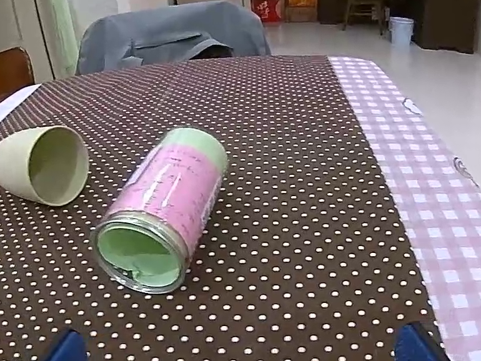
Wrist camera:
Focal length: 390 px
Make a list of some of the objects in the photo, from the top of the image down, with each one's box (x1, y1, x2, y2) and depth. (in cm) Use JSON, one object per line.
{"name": "gray jacket", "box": [77, 1, 271, 74], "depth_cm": 89.5}
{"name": "cardboard box", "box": [285, 6, 317, 22], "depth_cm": 417.0}
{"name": "white bucket", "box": [390, 17, 414, 48], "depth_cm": 315.0}

